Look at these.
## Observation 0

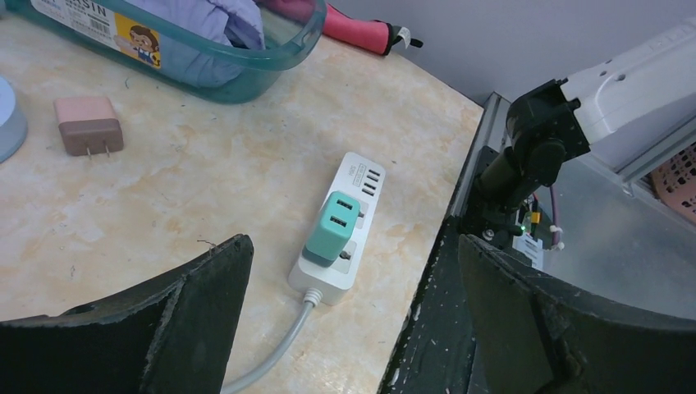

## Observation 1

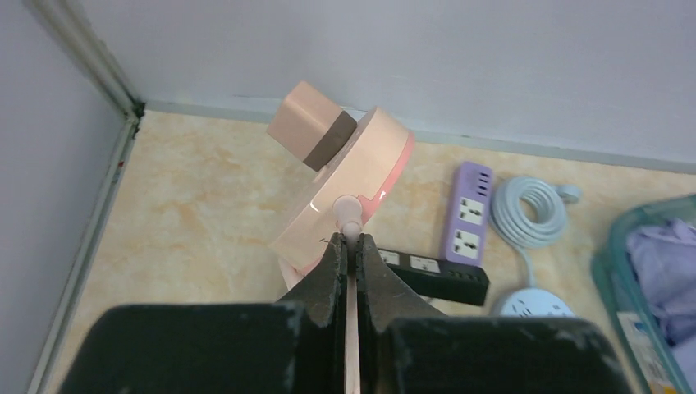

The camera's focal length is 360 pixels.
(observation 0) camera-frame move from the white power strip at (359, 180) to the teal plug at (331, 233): 2.1 cm left, 4.2 cm down and 10.8 cm back
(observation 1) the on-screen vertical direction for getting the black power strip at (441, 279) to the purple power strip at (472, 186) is up
